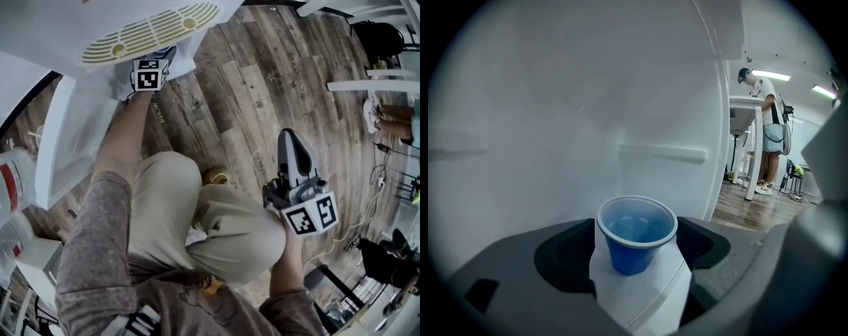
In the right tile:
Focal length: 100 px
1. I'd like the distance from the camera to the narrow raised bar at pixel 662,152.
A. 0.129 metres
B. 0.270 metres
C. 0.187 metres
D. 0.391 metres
A
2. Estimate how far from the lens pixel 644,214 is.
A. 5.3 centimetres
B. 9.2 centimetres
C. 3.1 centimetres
B
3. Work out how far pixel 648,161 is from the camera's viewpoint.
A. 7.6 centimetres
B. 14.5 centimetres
B
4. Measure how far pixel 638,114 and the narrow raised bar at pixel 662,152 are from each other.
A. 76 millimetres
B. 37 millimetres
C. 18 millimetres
A
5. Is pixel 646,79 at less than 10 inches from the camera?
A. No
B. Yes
B
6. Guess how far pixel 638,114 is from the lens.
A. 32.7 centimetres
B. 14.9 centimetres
B
